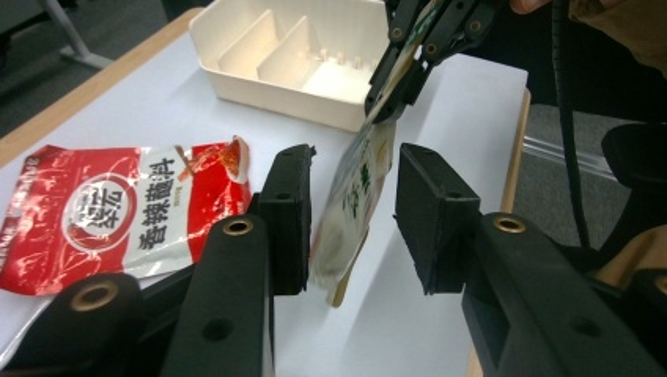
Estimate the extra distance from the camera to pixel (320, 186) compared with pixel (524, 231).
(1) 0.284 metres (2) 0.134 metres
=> 1
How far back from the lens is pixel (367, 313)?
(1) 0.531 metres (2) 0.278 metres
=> 2
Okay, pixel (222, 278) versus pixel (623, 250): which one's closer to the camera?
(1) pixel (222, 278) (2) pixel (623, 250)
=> 1
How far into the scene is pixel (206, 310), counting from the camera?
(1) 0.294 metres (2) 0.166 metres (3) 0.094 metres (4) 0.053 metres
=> 4
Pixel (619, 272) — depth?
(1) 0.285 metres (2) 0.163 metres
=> 1
